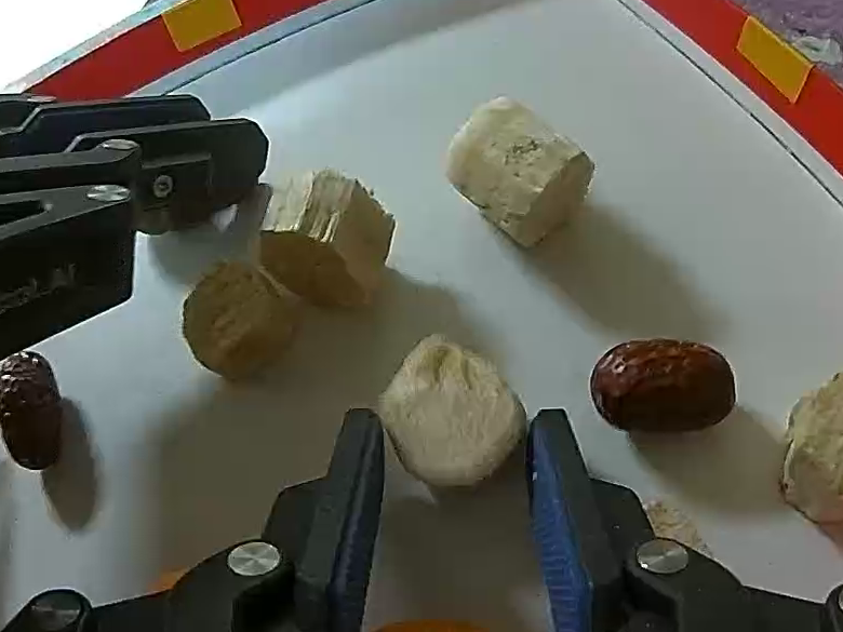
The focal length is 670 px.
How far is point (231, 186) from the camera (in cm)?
15.8
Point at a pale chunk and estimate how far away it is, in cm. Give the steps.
Position in the image: (512, 165)
Edges: (463, 128), (573, 214)
Size in the image = √((573 − 463)² + (214 − 128)²) = 140 px
Actual size ≈ 3.1 cm
Distance = focal length × actual size / size in the image = 670 × 3.1 / 140 = 14.8 cm
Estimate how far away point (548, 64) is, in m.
0.20
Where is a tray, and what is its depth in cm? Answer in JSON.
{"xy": [759, 219], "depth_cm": 15.3}
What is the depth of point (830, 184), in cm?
15.4
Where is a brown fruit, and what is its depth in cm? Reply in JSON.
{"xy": [651, 385], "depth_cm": 11.7}
